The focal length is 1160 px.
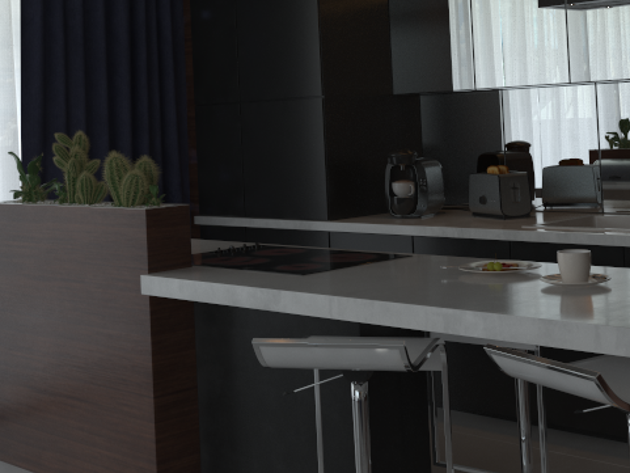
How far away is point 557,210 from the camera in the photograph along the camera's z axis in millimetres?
5177

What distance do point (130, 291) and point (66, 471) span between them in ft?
2.55

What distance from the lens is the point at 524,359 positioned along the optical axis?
2484 mm

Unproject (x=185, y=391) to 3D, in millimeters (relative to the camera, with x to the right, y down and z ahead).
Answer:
(-418, 491, 3819)

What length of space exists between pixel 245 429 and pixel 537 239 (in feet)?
4.62

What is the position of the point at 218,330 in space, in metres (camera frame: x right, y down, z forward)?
(-0.31, 0.30, 3.75)

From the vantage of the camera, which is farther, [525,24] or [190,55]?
[190,55]

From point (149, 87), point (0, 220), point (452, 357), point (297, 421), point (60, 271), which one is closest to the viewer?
point (297, 421)

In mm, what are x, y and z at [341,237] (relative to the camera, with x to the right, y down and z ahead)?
(117, 2, 5210)

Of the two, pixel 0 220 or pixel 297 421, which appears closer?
pixel 297 421

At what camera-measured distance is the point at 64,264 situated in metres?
4.04

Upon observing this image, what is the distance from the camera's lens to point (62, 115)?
5366mm

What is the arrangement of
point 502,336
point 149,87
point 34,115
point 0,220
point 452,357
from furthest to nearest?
point 149,87, point 34,115, point 452,357, point 0,220, point 502,336

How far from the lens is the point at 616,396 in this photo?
2.31 meters

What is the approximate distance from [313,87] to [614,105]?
133cm

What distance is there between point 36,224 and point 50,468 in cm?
86

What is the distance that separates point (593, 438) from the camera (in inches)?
174

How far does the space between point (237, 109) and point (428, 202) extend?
110 cm

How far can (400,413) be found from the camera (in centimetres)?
343

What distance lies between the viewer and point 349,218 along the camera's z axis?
5349 mm

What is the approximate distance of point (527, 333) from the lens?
2.64 meters

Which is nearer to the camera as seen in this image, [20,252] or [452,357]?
[20,252]

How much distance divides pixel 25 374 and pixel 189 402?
2.59ft
